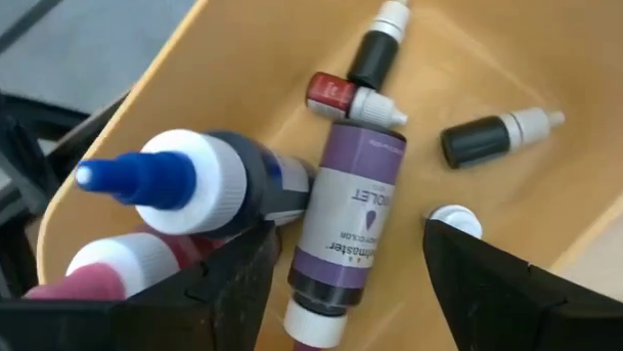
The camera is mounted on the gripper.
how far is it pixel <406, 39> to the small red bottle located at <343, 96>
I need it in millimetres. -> About 49 millimetres.
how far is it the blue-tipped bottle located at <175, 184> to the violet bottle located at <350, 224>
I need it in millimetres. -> About 78 millimetres.
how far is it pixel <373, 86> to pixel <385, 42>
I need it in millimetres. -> About 21 millimetres.
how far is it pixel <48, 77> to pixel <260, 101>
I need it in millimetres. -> About 1461 millimetres.
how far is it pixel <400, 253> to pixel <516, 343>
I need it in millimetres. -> About 100 millimetres.
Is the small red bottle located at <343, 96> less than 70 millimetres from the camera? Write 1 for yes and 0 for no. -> 0
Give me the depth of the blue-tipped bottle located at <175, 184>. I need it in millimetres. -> About 75 millimetres.
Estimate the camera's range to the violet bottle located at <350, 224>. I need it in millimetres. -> About 135 millimetres.
